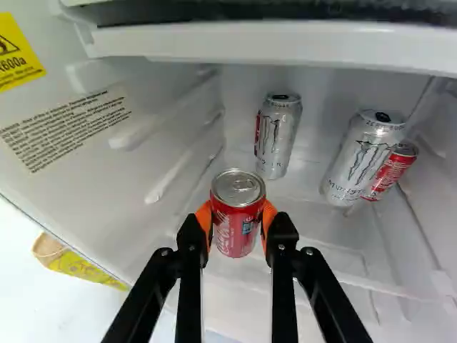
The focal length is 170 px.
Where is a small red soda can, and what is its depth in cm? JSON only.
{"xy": [237, 215], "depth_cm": 14.8}
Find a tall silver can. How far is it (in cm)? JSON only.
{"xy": [278, 138], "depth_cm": 27.7}
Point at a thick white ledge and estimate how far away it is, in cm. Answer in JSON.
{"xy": [285, 44], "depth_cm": 9.0}
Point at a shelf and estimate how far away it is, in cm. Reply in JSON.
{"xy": [335, 261], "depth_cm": 37.9}
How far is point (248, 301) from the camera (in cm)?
51.4
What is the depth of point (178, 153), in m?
0.260
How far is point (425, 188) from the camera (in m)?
0.268
